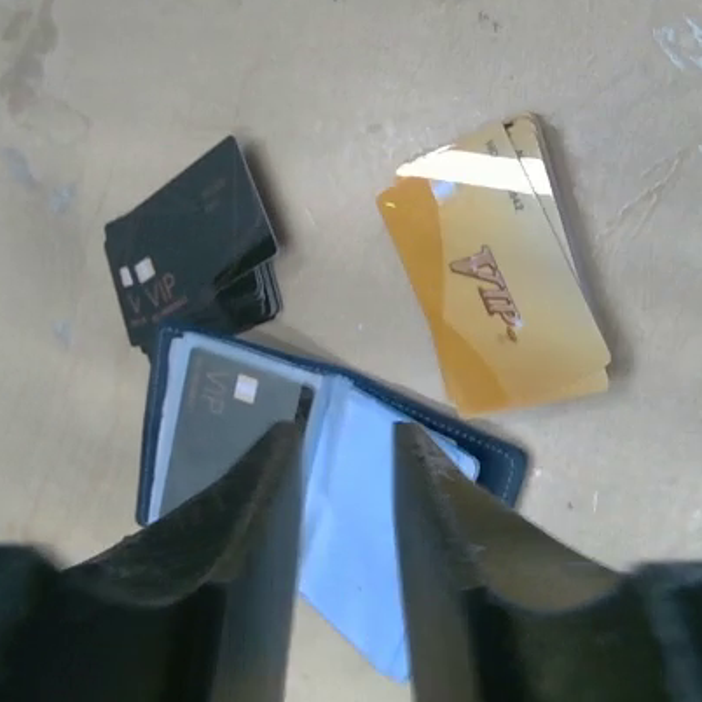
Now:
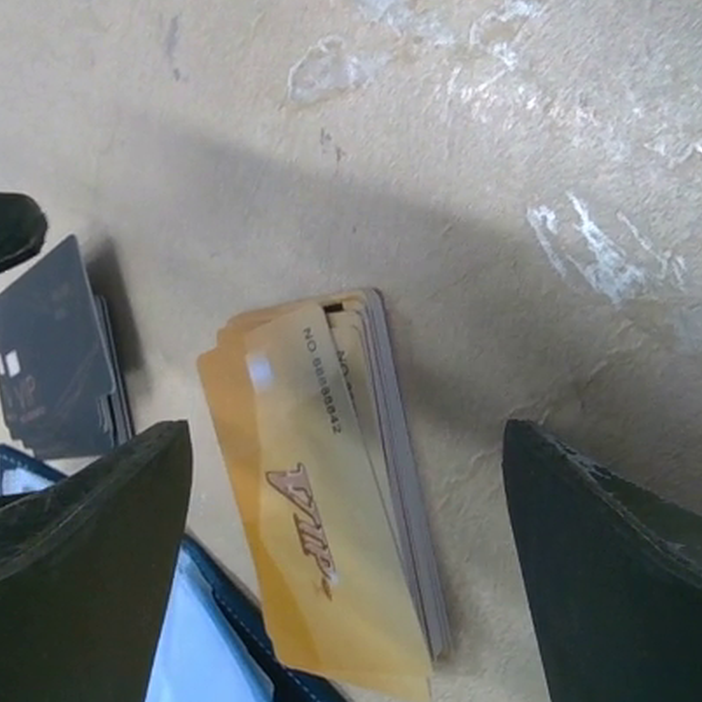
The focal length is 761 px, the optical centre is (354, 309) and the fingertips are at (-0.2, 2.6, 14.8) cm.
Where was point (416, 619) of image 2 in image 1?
[596, 326]
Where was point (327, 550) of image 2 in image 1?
[511, 304]
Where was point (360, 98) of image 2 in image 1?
out of view
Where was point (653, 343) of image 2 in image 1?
out of view
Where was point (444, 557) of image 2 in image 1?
[600, 291]
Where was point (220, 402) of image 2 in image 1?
[404, 223]
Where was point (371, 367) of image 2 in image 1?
[542, 159]
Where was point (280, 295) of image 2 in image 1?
[441, 141]
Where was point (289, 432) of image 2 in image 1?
[473, 224]
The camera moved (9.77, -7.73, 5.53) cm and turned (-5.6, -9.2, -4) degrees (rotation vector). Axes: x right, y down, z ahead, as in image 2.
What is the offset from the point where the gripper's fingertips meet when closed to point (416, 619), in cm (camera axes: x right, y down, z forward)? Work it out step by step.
In image 1: (596, 326)
Lens distortion: small
Corrected for the turn = (596, 326) rotated by (5.6, 9.2, 4) degrees = (740, 273)
Parallax in y = 273 - 619 = -346 px
Pixels from centre = 273 - 309 = -36 px
Depth = (focal length · move down - pixels from centre · move ahead) / parallax = (761 · (-7.73) - (-36) · 5.53) / (-346) = (-5882.53 - (-199.08)) / (-346) = -5683.45 / (-346) = 16.4 cm
Right of the camera = (x - centre x) · depth / focal length = (416 - 354) · 16.4 / 761 = 1.3 cm
Down from the camera = (y - centre y) · depth / focal length = (619 - 309) · 16.4 / 761 = 6.7 cm
Offset = (right, down, depth) - fingertips = (1.3, 6.7, 16.4) - (-0.2, 2.6, 14.8) = (1.5, 4.1, 1.6) cm
Would closing now pinch that exact spot? no
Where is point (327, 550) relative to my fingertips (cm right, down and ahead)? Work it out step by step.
In image 1: (511, 304)
Lens distortion: small
Corrected for the turn = (511, 304) rotated by (5.6, 9.2, 4) degrees = (648, 243)
Parallax in x = 648 - 327 = 321 px
Pixels from centre = 648 - 354 = 294 px
Depth = (focal length · move right - pixels from centre · move ahead) / parallax = (761 · 9.77 - 294 · 5.53) / 321 = (7434.97 - 1625.82) / 321 = 5809.15 / 321 = 18.1 cm
Right of the camera = (x - centre x) · depth / focal length = (327 - 354) · 18.1 / 761 = -0.6 cm
Down from the camera = (y - centre y) · depth / focal length = (550 - 309) · 18.1 / 761 = 5.7 cm
Offset = (right, down, depth) - fingertips = (-0.6, 5.7, 18.1) - (-0.2, 2.6, 14.8) = (-0.4, 3.1, 3.3) cm
Would closing now pinch that exact spot? no
